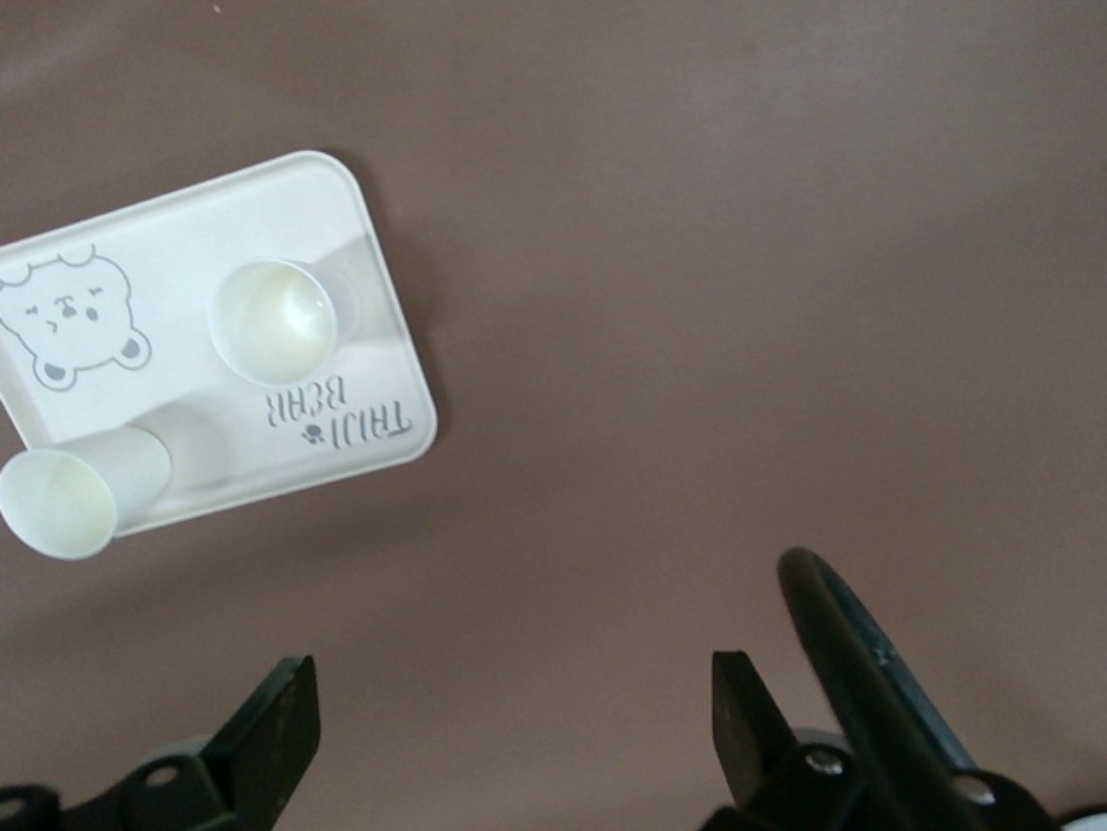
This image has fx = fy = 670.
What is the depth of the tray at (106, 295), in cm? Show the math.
True size: about 22.4 cm
Edge pixels: (152, 200), (249, 500)
Size in pixels = sqrt((249 - 152)^2 + (500 - 200)^2) = 315 px
Distance from the camera = focal length * true size / size in pixels = 670 * 22.4 / 315 = 47.6 cm
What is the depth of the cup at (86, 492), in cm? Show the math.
True size: about 7.4 cm
Edge pixels: (74, 440), (100, 550)
Size in pixels = sqrt((100 - 74)^2 + (550 - 440)^2) = 113 px
Distance from the camera = focal length * true size / size in pixels = 670 * 7.4 / 113 = 43.9 cm
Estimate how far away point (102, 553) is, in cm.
53.7
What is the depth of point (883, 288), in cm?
45.0
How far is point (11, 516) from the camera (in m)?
0.419
